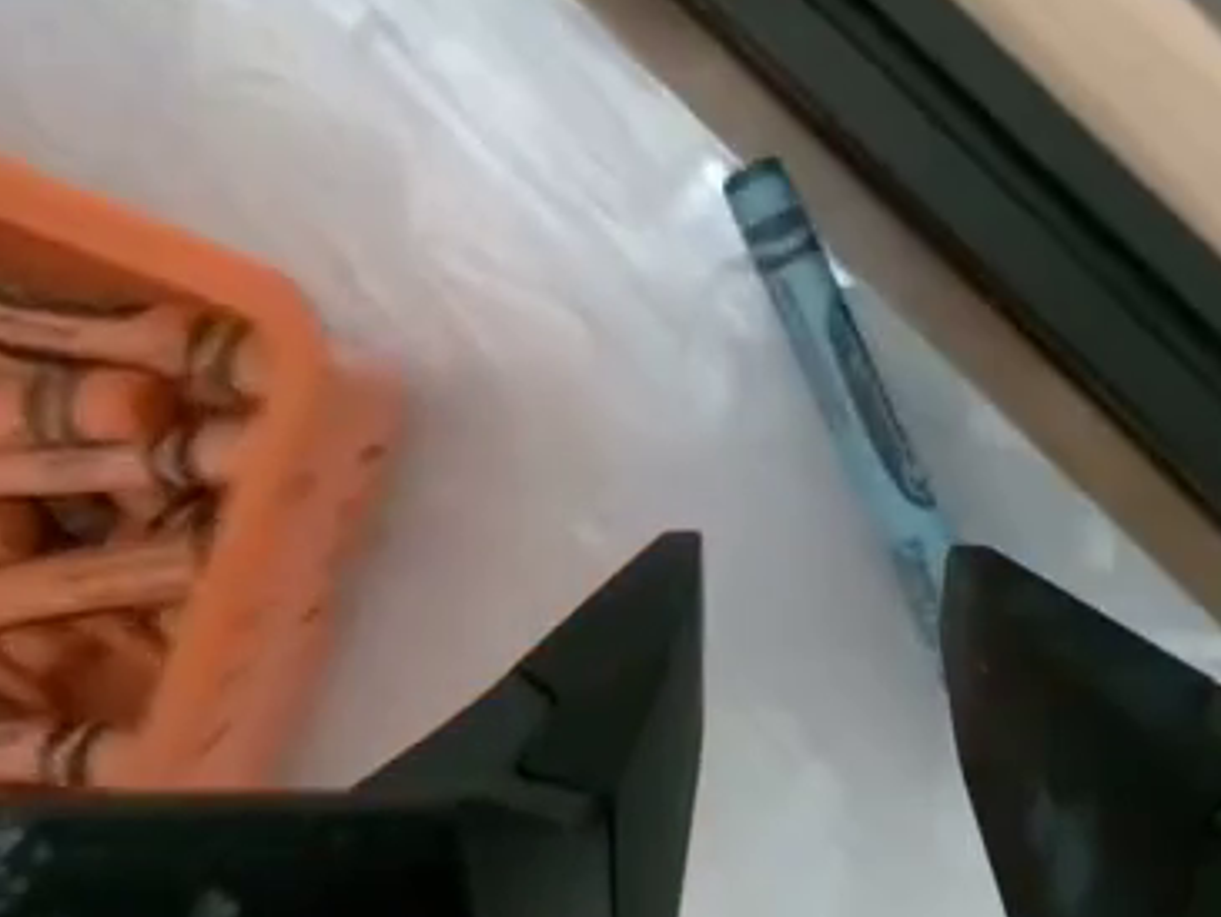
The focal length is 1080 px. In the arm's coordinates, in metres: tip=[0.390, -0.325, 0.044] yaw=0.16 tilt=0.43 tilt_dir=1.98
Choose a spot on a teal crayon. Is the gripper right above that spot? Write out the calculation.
Teal crayon: pixel (841, 399)
Going straight down, the gripper lands at: (843, 552)
Gap right in the picture ≈ 0.000 m
Gap up in the picture ≈ 0.020 m
Picture right, in the arm's axes = (cos(yaw), sin(yaw)) = (cos(0.16), sin(0.16)) = (0.987, 0.159)
Picture up, in the arm's axes = (-sin(yaw), cos(yaw)) = (-0.159, 0.987)
Move = gap right · picture right + gap up · picture up = 0.000 · (0.987, 0.159) + 0.020 · (-0.159, 0.987) = (-0.003, 0.020) m
Target = tip + move = (0.390, -0.325) + (-0.003, 0.020) = (0.387, -0.305) m
Length of the move = √((-0.003)² + 0.020²) = 0.02022 m
Lined up (within 0.02 m)? 0.02022 ≥ 0.02, so no
